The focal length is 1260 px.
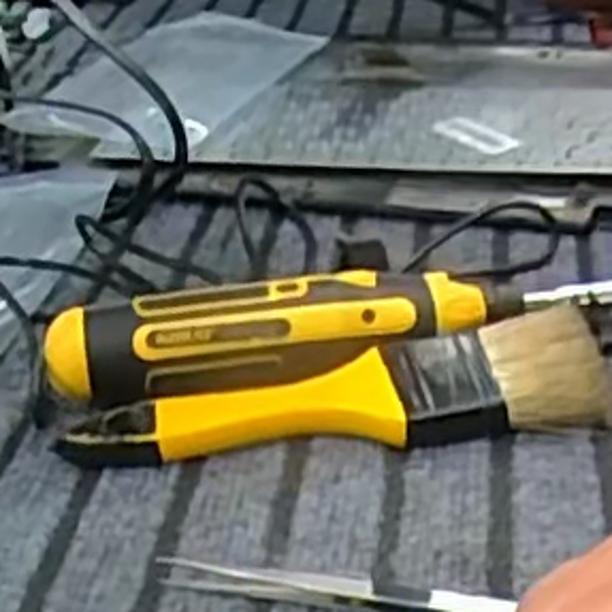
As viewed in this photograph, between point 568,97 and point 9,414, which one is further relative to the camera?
point 568,97

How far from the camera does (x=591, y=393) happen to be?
0.430 m

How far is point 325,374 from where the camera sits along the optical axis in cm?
45.5

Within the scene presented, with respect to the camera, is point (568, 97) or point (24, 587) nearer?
point (24, 587)

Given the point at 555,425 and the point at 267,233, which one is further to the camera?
the point at 267,233

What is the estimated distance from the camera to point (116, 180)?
63.4cm

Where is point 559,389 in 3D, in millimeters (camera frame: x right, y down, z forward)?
(87, 28, 432)

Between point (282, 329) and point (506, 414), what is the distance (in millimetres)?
87

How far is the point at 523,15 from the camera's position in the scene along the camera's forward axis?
2.673 ft

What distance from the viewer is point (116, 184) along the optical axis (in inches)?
24.75

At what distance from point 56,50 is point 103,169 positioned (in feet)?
0.744

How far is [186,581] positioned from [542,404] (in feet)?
0.443

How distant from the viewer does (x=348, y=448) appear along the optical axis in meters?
0.441

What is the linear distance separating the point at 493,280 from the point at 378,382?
4.24 inches

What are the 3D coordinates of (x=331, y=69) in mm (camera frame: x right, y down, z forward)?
(16, -144, 756)

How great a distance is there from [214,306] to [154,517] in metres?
0.083

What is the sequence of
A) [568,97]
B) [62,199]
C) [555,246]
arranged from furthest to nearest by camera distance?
[568,97] > [62,199] > [555,246]

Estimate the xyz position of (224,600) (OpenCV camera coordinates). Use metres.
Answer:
(-0.024, 0.088, 0.381)

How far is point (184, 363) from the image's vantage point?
45.5 cm

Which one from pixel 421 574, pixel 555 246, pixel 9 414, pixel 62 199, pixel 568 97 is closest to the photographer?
pixel 421 574

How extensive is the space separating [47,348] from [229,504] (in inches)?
3.63

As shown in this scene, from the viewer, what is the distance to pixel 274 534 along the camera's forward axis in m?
0.405

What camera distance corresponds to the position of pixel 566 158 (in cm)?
60.2
